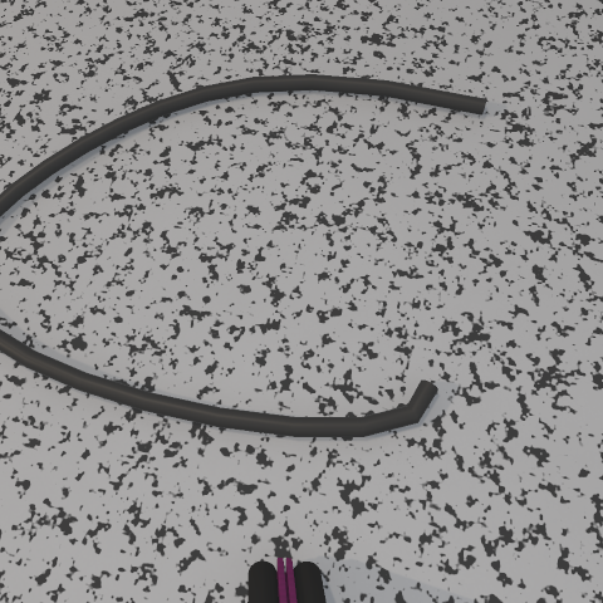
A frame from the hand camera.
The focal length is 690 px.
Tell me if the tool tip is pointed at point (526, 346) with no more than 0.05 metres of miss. No.
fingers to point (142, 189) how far Around 0.127 metres.
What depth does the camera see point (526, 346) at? Around 0.197 metres.
